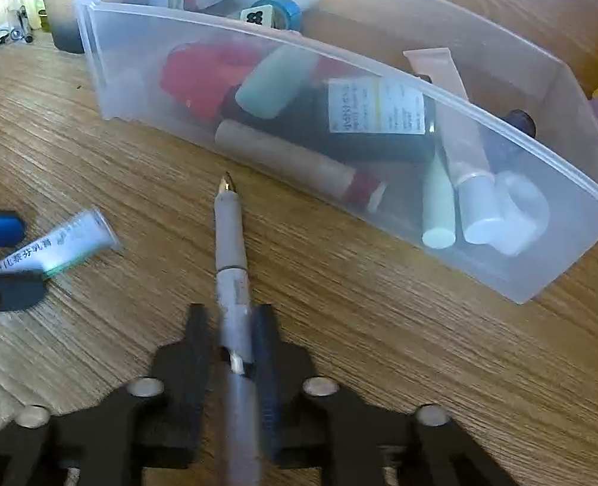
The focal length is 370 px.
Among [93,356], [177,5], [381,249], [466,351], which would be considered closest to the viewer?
[93,356]

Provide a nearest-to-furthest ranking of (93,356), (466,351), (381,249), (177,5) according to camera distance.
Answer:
(93,356)
(466,351)
(381,249)
(177,5)

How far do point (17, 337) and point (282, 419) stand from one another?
108 millimetres

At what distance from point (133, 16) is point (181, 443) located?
0.515 ft

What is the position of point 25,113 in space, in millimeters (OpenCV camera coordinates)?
(-179, -87, 184)

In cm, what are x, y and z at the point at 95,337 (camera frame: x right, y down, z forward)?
(-7.2, 3.6, 11.5)

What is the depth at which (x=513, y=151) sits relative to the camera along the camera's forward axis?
10.4 cm

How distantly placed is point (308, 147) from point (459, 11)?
16.2cm

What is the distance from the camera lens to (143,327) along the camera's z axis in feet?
0.399

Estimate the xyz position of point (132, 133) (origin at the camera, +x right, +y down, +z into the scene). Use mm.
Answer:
(-91, -61, 181)

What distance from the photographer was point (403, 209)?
0.494 feet

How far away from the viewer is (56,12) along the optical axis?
197 millimetres

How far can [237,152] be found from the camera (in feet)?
0.559

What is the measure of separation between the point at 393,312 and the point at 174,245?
9.3 centimetres

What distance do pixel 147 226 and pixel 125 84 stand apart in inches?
3.18

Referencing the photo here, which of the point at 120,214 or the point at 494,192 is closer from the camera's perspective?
the point at 494,192

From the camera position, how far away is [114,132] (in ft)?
0.591

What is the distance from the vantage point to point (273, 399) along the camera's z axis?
3.10 inches

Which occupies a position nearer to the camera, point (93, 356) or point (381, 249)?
point (93, 356)

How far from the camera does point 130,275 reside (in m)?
0.133

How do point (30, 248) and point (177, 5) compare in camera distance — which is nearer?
point (30, 248)

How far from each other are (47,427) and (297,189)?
0.142 meters

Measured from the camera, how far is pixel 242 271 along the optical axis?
131 mm
